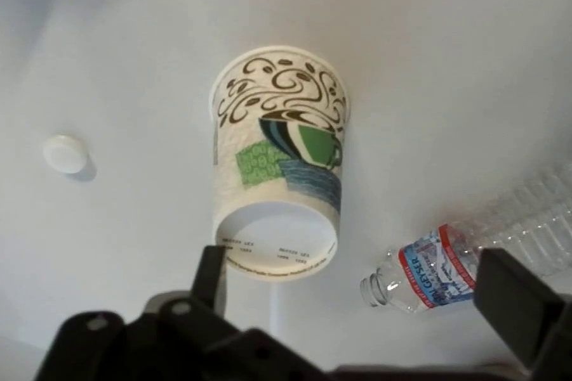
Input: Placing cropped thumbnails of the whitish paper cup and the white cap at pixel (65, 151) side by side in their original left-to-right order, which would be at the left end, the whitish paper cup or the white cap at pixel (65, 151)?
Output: the white cap
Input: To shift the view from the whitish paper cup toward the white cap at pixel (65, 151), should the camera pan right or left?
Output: left
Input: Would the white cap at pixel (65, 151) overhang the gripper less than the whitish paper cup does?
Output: yes
